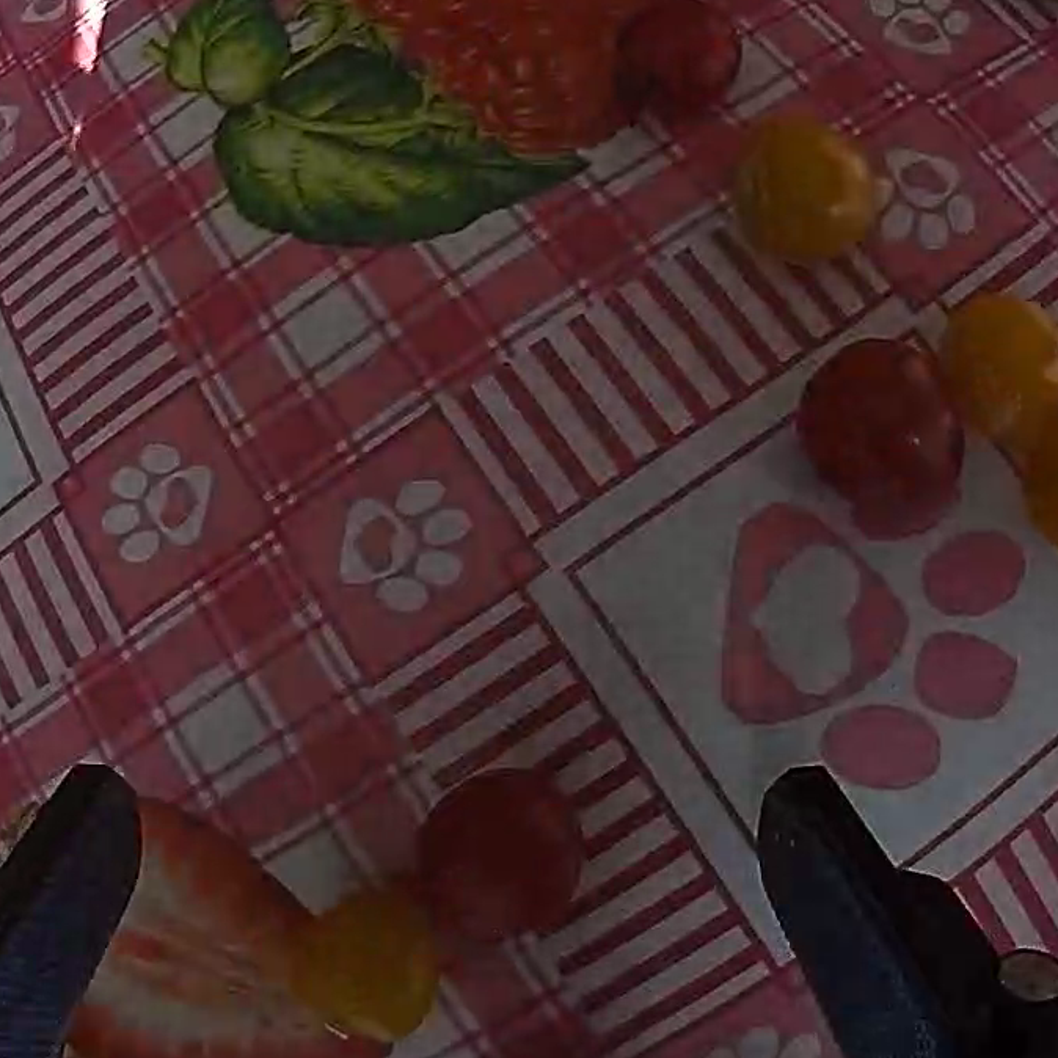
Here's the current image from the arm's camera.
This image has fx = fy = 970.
Is the small round red fruit's width under 4cm?
=> Yes
Is it the small round red fruit or the worktop that's farther from the camera?
=> The worktop sits farther back.
Tell me how far it is between the small round red fruit near (498, 850) and the worktop near (283, 423). [cm]
=> About 7.1cm apart.
